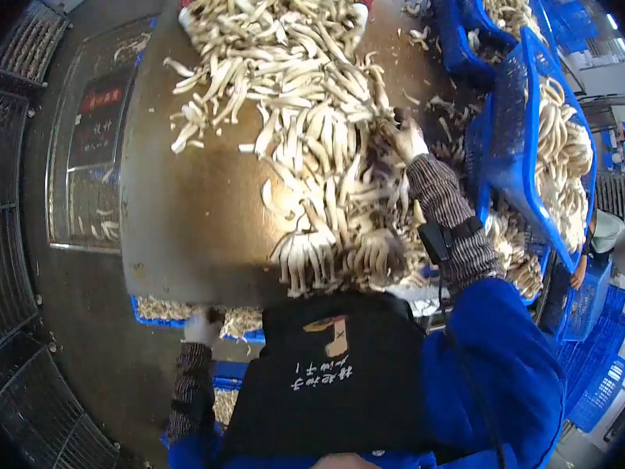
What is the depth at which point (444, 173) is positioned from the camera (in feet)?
1.18

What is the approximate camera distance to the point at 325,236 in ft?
1.71

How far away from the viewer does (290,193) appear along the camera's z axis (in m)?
0.53

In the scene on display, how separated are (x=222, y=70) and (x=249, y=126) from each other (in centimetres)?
16.3

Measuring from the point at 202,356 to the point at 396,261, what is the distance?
1.615ft

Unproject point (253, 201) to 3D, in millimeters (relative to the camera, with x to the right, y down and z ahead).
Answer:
(-133, -75, 529)

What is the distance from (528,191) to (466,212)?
12.4cm

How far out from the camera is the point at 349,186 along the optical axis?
52.8 centimetres

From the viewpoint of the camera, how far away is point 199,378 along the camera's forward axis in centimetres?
38.1

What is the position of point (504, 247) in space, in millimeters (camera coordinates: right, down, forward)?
(543, 37, 514)

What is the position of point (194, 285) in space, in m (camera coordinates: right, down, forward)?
(-0.294, 0.128, 0.537)

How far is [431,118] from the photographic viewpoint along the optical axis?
0.56 meters

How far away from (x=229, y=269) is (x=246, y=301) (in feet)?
0.30

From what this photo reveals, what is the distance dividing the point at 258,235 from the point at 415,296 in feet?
2.56

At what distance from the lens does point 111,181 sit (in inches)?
26.13

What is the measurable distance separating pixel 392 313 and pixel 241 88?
605 millimetres

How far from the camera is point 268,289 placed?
557 millimetres

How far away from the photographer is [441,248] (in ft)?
1.14
